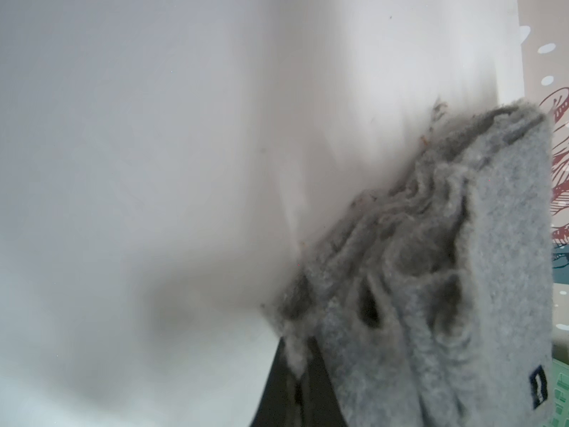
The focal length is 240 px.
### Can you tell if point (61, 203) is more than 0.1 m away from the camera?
no

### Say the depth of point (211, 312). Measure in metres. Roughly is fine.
approximately 0.10 m

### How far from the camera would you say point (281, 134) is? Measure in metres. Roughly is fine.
approximately 0.10 m

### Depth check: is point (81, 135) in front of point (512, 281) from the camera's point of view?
yes

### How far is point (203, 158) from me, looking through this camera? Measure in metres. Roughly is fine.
approximately 0.09 m

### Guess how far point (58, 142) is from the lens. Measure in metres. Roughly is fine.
approximately 0.07 m

